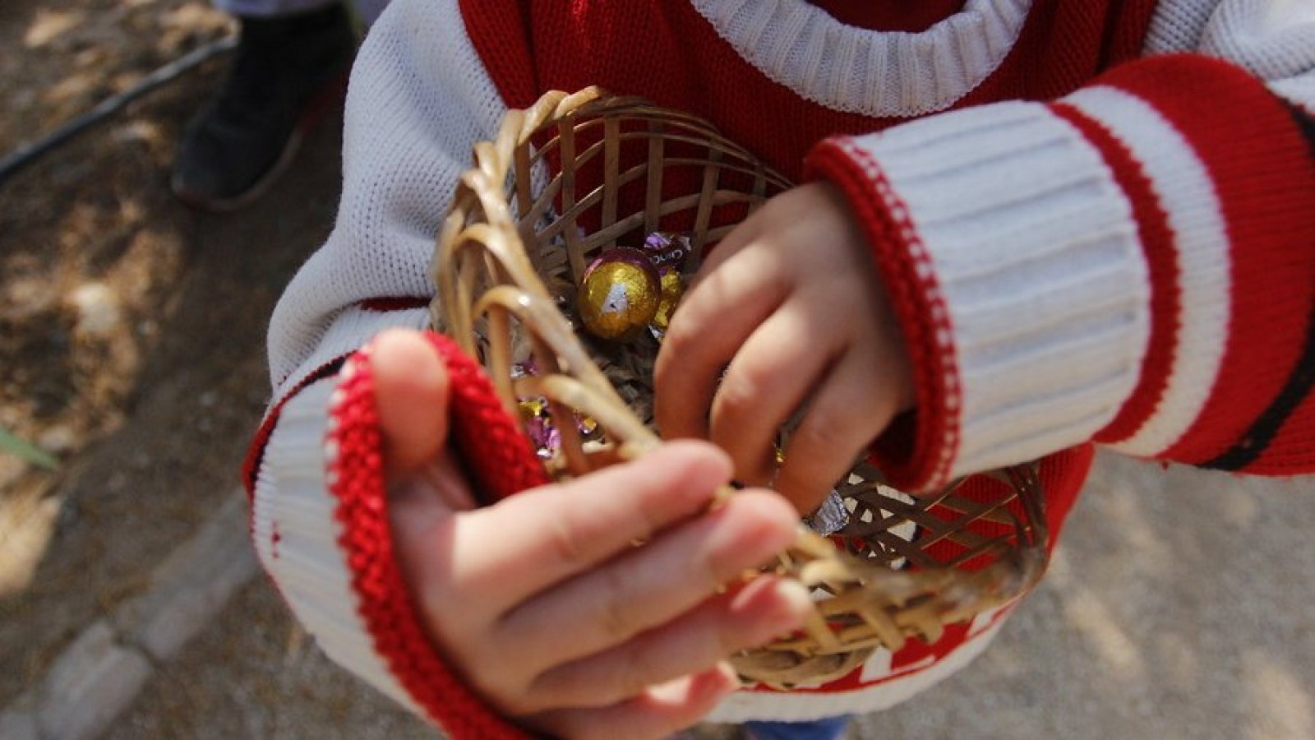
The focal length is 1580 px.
1. I'm trying to figure out if the red ribbed cuff seen at (376,544) or the foil-wrapped chocolate egg seen at (618,293) is closer to the camera. Which? Format: JSON
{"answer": "red ribbed cuff"}
2. I'm trying to figure out if the white ribbed cuff seen at (1021,274) or the spot at pixel (662,33) is closer to the camera. Which? Format: JSON
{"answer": "white ribbed cuff seen at (1021,274)"}
3. I'm trying to figure out if the spot at pixel (731,92) or the spot at pixel (1196,219) is closer to the camera. Which? Format: JSON
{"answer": "spot at pixel (1196,219)"}
4. From this vantage point, how far off is the spot at pixel (1285,375) (m)? Format: JSON
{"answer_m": 0.299}
5. What's the distance between the foil-wrapped chocolate egg seen at (618,293) and the red ribbed cuff seen at (376,544) (m)? Format: JSON
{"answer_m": 0.132}
